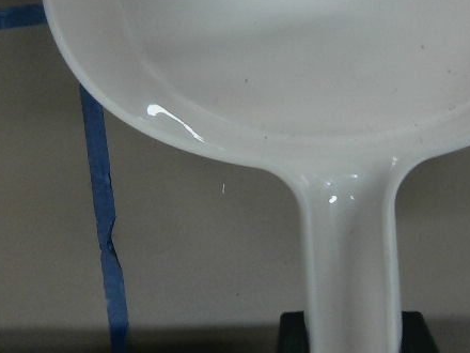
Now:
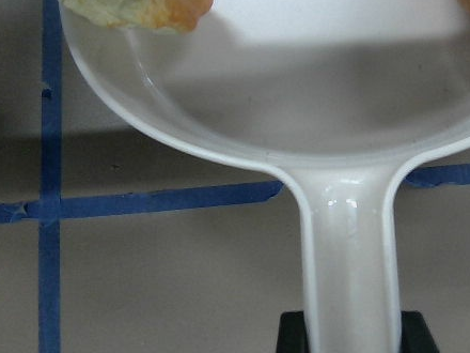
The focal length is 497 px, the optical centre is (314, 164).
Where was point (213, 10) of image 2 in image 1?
out of view
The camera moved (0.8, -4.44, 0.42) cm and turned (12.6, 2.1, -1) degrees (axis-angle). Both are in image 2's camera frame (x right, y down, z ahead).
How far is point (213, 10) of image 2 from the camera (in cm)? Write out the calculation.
Match in image 1: out of view, so can't triangulate
Depth by eye: about 23.7 cm
